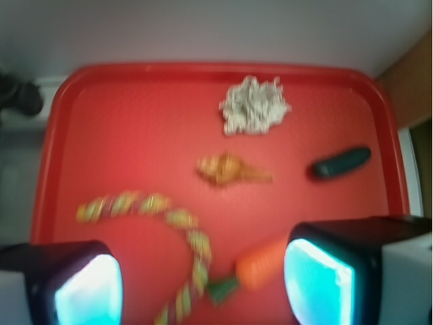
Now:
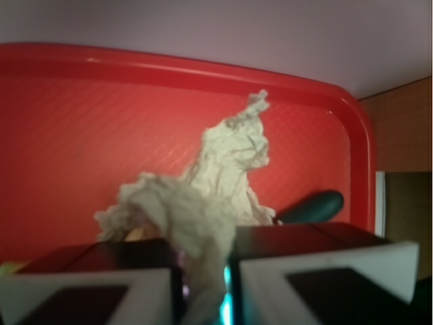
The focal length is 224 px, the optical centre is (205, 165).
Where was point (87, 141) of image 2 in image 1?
[175, 121]
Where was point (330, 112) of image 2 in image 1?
[351, 89]
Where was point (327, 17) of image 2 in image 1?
[318, 18]
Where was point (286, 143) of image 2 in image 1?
[315, 114]
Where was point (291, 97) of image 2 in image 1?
[313, 82]
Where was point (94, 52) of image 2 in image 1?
[177, 68]
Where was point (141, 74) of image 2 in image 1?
[206, 78]
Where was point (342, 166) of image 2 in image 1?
[367, 130]
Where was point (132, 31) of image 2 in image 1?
[200, 51]
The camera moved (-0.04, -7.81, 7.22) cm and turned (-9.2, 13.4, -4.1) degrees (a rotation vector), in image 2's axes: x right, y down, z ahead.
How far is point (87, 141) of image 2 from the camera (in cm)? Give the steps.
In image 1: (175, 121)
Lens distortion: small
With the camera's turn undone = (175, 121) rotated by (9.2, -13.4, 4.1) degrees = (121, 74)
Shift in y = 74 - 141 = -67 px
Pixels from centre = 74 - 165 = -91 px
Depth = (focal length × move down - pixels from centre × move ahead) / shift = (224 × (-7.81) - (-91) × 7.22) / (-67) = (-1749.44 - (-657.02)) / (-67) = -1092.42 / (-67) = 16.3 cm
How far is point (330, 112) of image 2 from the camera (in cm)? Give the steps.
In image 1: (351, 89)
Lens distortion: too large to triangulate
Depth ≈ 22.2 cm
